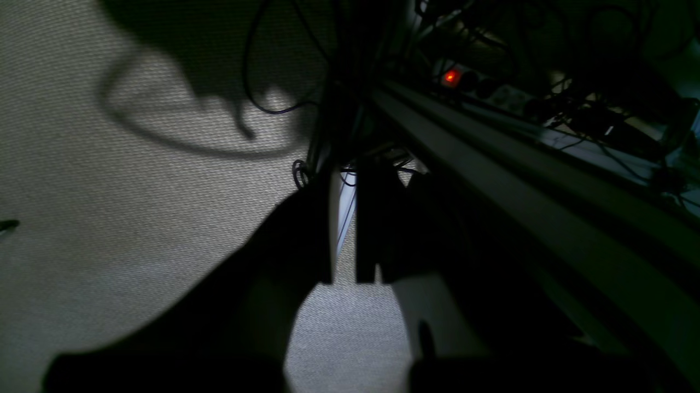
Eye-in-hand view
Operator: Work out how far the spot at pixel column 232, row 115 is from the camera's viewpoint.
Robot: 454 mm or so.
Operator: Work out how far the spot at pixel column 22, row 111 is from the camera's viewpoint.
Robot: 413 mm or so.
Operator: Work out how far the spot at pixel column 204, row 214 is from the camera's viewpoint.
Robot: 517 mm or so.
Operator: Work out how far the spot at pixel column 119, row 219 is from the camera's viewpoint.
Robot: 500 mm or so.
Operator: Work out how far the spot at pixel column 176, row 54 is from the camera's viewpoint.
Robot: 411 mm or so.
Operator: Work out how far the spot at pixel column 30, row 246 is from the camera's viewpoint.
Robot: 500 mm or so.
